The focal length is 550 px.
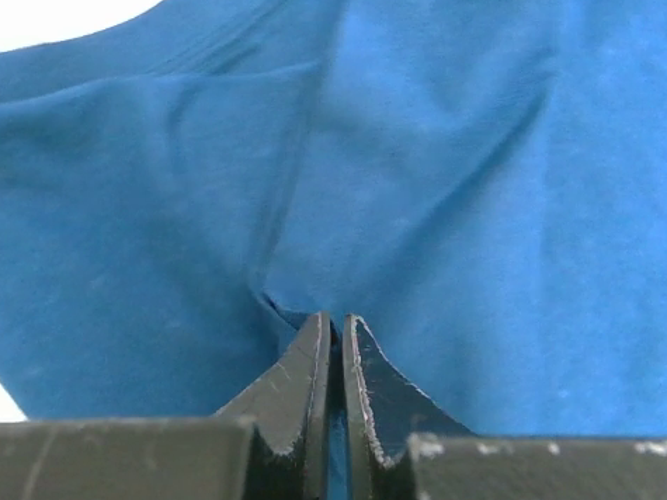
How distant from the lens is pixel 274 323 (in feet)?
0.553

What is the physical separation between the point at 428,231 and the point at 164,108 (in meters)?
0.090

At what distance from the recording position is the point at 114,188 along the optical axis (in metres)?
0.170

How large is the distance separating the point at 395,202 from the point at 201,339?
7.3 centimetres

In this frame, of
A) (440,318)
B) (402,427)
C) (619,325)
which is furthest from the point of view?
(619,325)

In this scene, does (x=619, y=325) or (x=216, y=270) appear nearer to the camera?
(x=216, y=270)

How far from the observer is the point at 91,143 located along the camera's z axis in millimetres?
169

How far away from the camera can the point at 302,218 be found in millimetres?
173

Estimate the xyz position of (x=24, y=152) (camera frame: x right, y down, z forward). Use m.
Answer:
(-0.092, -0.029, 0.165)

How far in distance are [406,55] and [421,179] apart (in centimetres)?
3.9

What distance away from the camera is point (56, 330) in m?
0.165

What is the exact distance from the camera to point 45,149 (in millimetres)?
166

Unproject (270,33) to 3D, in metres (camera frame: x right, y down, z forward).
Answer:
(-0.021, -0.071, 0.183)

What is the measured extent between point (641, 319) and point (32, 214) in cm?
20.6

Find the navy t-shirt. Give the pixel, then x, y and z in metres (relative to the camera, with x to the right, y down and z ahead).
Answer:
[471,170], at (0.043, -0.025, 0.172)

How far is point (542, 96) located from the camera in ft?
0.584

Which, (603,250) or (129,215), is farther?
(603,250)

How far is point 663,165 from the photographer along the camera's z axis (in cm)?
20.0
